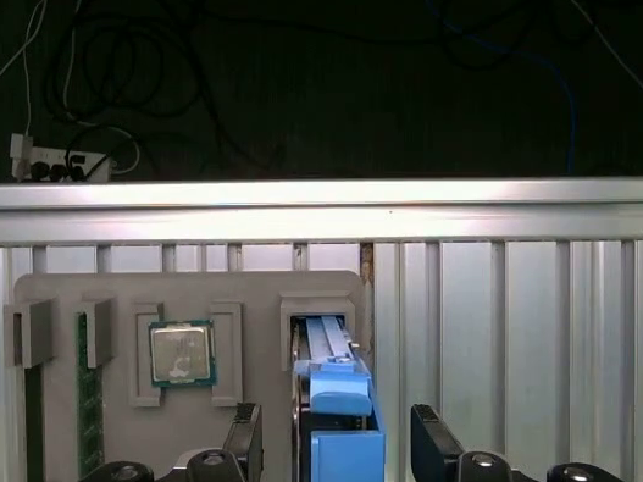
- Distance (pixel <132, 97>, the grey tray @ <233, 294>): 95.7 cm
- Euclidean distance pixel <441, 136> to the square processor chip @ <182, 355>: 96.2 cm
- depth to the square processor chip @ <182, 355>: 26.8 cm
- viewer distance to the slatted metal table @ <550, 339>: 29.7 cm
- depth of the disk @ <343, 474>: 13.3 cm
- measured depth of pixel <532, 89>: 112.1 cm
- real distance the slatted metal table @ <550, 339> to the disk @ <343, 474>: 21.1 cm
